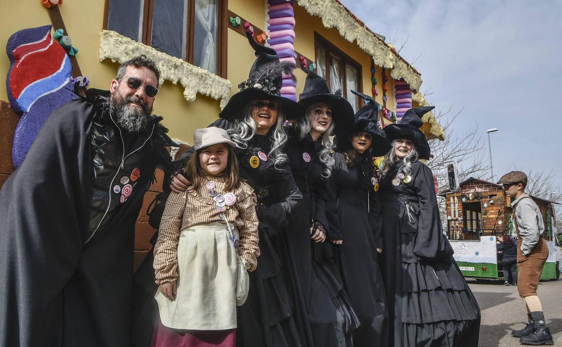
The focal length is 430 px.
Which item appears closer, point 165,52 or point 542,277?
point 165,52

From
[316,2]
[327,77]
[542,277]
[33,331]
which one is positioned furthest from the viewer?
[542,277]

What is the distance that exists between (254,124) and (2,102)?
1727 mm

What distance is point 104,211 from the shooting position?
2633 millimetres

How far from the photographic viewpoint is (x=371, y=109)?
4.56 metres

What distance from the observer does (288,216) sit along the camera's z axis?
334 cm

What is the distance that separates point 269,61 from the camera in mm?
3785

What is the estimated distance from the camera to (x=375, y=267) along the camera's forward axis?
4.21 m

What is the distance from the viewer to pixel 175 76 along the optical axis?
4.14m

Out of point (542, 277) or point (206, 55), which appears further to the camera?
point (542, 277)

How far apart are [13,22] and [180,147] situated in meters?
1.69

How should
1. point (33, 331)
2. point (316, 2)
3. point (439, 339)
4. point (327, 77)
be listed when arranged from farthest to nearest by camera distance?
point (327, 77), point (316, 2), point (439, 339), point (33, 331)

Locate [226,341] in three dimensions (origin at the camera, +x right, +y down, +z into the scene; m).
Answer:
(-0.32, 0.98, 2.52)

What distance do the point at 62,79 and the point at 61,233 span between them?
4.51 ft

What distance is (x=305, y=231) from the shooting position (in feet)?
12.0

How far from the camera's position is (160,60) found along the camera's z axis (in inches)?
156

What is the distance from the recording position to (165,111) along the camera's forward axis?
409 cm

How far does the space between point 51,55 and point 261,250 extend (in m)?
2.06

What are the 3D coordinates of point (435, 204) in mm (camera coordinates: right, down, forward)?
(1665, 332, 4672)

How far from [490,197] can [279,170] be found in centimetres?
1714

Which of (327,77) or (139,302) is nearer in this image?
(139,302)

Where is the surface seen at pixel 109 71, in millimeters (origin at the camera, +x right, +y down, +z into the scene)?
(-1438, -856, 3643)

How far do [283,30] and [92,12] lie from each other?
2.56 m
